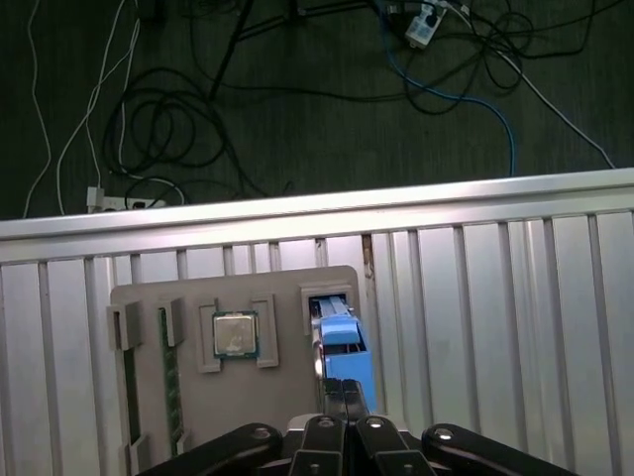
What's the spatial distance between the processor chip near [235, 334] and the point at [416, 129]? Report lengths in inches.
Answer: My estimate is 40.4 inches.
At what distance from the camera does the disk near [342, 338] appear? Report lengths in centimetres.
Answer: 18.9 centimetres from the camera.
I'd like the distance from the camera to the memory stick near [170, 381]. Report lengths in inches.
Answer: Maybe 12.1 inches.
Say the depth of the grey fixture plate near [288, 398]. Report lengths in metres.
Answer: Maybe 0.325 metres.
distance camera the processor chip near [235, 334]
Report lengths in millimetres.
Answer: The processor chip near [235, 334] sits about 314 millimetres away.
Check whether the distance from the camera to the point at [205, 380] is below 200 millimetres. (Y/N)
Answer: N.
